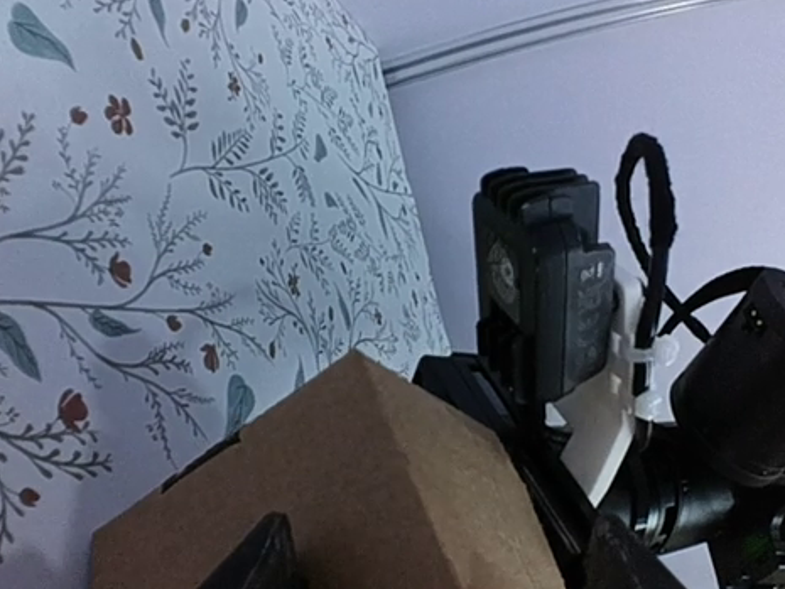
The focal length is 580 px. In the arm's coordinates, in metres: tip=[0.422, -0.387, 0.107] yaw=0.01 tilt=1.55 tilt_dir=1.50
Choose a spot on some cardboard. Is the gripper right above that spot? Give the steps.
Cardboard: pixel (362, 512)
Spot straight below the gripper: (48, 562)
Gap right in the image ≈ -0.009 m (measured parallel to the ground, though from here the point appears right of the landing spot)
Gap up in the image ≈ 0.004 m
Image right, in the arm's axes = (cos(yaw), sin(yaw)) = (cos(0.01), sin(0.01)) = (1.000, 0.010)
Image up, in the arm's axes = (-sin(yaw), cos(yaw)) = (-0.010, 1.000)
Move = gap right · image right + gap up · image up = -0.009 · (1.000, 0.010) + 0.004 · (-0.010, 1.000) = (-0.009, 0.004) m
Goal = tip + move = (0.422, -0.387) + (-0.009, 0.004) = (0.413, -0.383) m
Distance to move = √((-0.009)² + 0.004²) = 0.010 m
Lined up (within 0.02 m)? 0.010 < 0.02, so yes
